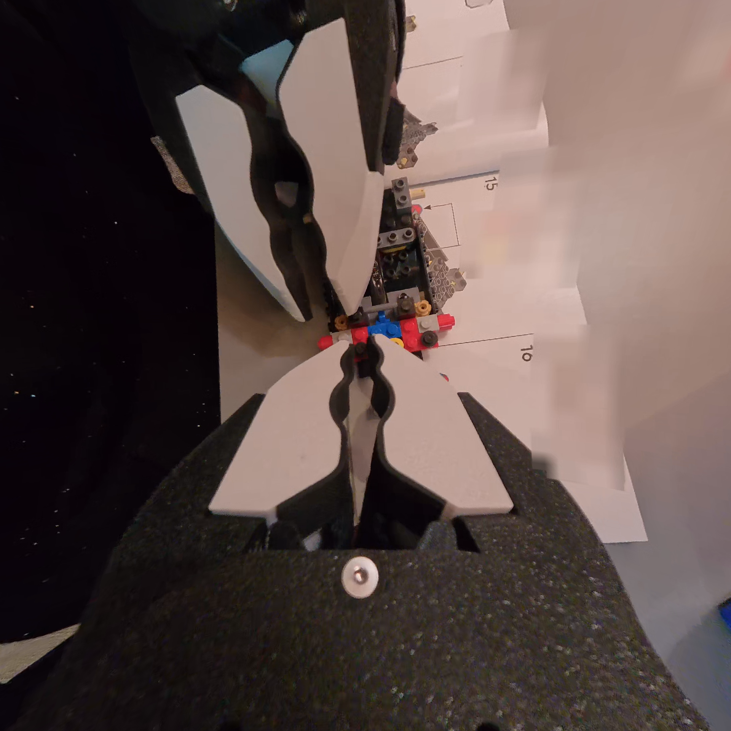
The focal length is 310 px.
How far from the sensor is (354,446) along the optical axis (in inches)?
5.99

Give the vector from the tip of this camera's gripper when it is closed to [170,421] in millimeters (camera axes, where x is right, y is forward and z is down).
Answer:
(-119, 46, 44)

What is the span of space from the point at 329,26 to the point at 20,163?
16.5 cm

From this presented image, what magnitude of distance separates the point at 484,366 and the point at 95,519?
0.805ft

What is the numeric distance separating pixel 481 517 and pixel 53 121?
0.266 metres

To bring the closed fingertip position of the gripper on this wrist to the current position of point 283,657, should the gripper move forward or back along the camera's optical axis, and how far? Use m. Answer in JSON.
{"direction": "back", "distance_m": 0.102}

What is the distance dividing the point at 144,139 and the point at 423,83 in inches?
7.28

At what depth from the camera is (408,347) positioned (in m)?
0.145

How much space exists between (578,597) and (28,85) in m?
0.288

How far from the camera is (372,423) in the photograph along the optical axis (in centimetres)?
15.3

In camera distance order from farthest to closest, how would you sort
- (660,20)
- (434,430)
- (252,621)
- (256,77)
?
1. (660,20)
2. (256,77)
3. (434,430)
4. (252,621)

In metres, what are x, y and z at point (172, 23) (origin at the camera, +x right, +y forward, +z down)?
(-0.062, 0.099, -0.110)

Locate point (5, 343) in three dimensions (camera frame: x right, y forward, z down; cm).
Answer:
(-16.6, 14.1, -1.0)

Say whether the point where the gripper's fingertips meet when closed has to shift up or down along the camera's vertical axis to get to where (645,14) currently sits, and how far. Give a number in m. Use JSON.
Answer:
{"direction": "up", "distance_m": 0.196}

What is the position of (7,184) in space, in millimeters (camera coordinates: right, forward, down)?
(-168, 144, -85)

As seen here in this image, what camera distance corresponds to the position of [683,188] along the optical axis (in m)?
0.158

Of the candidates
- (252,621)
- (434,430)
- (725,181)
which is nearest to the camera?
(252,621)

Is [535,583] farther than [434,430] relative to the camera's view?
No

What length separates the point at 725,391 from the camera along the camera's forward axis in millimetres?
139

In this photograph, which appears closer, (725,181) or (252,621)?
(252,621)

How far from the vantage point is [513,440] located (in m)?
0.079

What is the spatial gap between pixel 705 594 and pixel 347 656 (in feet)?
0.567

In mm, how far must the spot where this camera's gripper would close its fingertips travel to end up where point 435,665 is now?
115

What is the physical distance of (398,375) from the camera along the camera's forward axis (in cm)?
10.2

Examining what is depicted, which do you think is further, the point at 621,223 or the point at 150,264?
the point at 150,264

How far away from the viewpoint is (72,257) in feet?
0.551

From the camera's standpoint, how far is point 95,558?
199mm
